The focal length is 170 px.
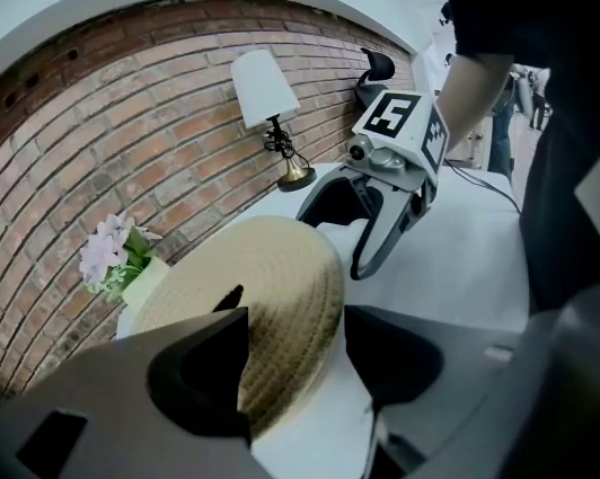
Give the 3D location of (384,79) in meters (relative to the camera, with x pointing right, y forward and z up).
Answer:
(0.470, 0.646, 0.858)

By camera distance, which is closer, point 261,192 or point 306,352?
point 306,352

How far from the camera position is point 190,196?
392 mm

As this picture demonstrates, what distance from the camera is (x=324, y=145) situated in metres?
0.674

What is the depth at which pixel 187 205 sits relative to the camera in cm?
39.4

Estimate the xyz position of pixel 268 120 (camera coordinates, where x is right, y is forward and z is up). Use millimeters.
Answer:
(-83, 393, 324)

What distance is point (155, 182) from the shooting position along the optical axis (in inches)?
12.64

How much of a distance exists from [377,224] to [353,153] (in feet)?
0.287

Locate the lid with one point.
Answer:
(270,275)

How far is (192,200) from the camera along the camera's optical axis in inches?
15.70

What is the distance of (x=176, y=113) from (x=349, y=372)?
589 mm

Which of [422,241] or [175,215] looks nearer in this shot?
[422,241]

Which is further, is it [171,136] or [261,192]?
[261,192]

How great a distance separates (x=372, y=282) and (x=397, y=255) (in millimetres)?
58

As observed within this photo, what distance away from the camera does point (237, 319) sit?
70 mm

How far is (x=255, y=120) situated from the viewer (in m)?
0.346

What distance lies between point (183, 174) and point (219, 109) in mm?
207

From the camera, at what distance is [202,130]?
1.171ft
